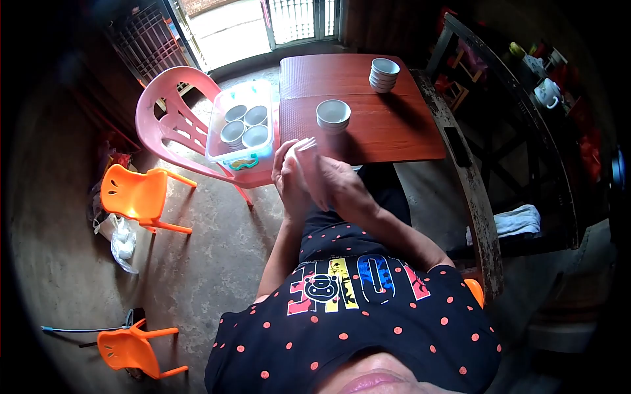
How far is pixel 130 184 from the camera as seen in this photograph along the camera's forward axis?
35.29 inches

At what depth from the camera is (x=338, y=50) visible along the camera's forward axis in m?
1.361

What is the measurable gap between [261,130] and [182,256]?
99.9 centimetres

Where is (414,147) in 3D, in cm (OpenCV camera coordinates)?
(33.7, -16.5, 62.0)

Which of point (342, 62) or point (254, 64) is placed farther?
point (254, 64)

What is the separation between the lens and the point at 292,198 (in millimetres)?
341

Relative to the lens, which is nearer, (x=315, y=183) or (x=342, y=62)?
(x=315, y=183)

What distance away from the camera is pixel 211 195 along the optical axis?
117.6cm

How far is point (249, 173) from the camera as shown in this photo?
752mm

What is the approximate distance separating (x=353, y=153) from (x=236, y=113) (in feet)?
1.589

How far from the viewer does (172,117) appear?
0.514 m

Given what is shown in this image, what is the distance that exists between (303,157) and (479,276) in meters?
0.762

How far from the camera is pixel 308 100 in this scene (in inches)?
27.20

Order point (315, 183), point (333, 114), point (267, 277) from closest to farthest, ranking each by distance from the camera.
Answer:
point (315, 183) < point (267, 277) < point (333, 114)

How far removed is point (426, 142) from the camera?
2.031 feet

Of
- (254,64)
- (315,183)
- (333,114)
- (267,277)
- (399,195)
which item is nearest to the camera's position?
(315,183)

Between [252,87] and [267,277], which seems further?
[252,87]

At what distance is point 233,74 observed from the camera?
147.4cm

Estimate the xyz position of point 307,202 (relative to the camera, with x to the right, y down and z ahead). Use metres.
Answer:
(-0.014, 0.013, 0.363)

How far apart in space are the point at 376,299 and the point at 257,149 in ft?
1.657

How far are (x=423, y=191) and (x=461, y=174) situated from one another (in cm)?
56.1

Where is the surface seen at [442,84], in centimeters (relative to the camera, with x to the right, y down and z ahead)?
(106.4, -93.8, 125.7)

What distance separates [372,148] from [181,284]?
1.319m
